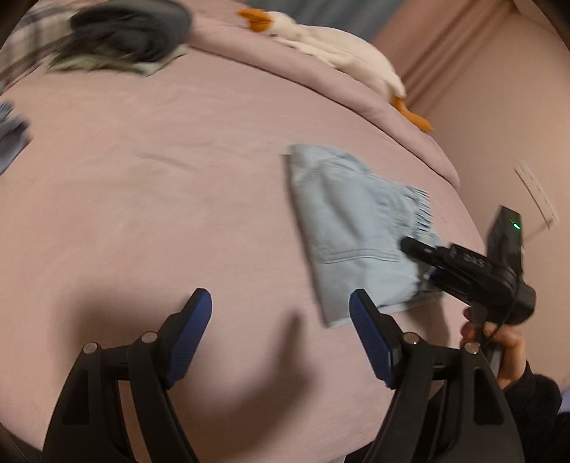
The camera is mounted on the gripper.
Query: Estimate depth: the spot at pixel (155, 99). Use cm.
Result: 20
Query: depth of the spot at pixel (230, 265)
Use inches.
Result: 6
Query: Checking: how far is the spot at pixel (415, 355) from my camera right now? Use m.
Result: 0.06
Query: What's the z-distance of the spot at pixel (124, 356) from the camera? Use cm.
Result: 6
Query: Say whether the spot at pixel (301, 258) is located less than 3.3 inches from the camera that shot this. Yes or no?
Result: no
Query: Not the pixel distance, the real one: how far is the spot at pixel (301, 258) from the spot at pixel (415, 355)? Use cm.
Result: 13
